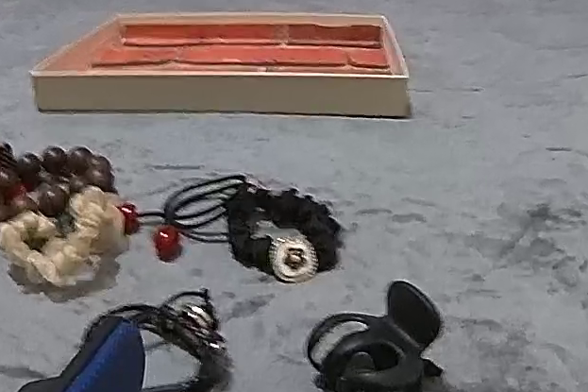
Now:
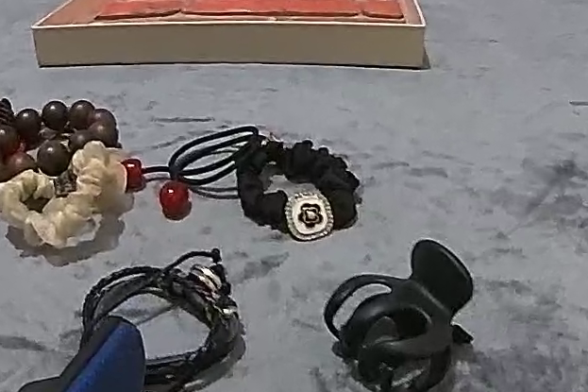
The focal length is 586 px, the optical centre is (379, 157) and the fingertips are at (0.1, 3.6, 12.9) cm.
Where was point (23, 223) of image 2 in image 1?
[24, 261]
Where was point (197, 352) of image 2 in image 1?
[189, 383]
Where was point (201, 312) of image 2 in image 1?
[192, 347]
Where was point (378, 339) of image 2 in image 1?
[354, 371]
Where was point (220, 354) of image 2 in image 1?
[209, 385]
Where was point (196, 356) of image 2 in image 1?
[188, 386]
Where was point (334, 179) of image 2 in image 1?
[318, 225]
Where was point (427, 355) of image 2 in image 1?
[400, 387]
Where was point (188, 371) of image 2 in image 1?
out of view
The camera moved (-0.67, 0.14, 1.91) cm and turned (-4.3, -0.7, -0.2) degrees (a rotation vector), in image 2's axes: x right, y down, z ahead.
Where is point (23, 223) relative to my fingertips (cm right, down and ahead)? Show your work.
In image 1: (24, 261)
Lens distortion: too large to triangulate
Depth by eye ≈ 23.6 cm
Right of the camera ≈ -16.7 cm
Down from the camera ≈ 3.1 cm
Offset = (right, down, depth) - fingertips = (-16.7, 3.1, 23.6) - (0.1, 3.6, 12.9) = (-16.8, -0.5, 10.7) cm
Would the fingertips close on that exact spot? no
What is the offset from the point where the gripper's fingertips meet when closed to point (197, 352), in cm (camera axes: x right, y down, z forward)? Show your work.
In image 1: (189, 383)
Lens distortion: too large to triangulate
Depth by eye ≈ 19.2 cm
Right of the camera ≈ -6.4 cm
Down from the camera ≈ 6.9 cm
Offset = (right, down, depth) - fingertips = (-6.4, 6.9, 19.2) - (0.1, 3.6, 12.9) = (-6.5, 3.3, 6.3) cm
Would the fingertips close on that exact spot? no
